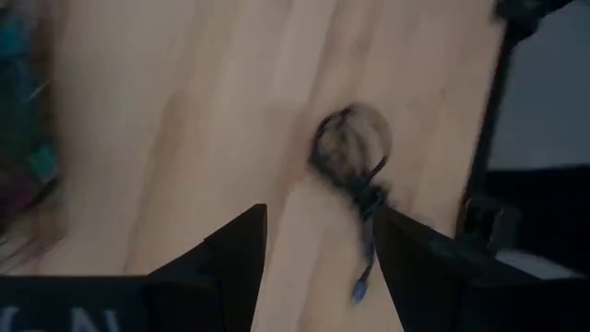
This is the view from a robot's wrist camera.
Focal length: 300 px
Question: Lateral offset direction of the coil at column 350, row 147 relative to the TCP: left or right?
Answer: right

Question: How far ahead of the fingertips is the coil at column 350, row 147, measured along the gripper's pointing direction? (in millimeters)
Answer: about 212 mm

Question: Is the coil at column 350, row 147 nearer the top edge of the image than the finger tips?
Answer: yes

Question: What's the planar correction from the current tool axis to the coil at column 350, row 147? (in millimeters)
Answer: right 47 mm and down 32 mm

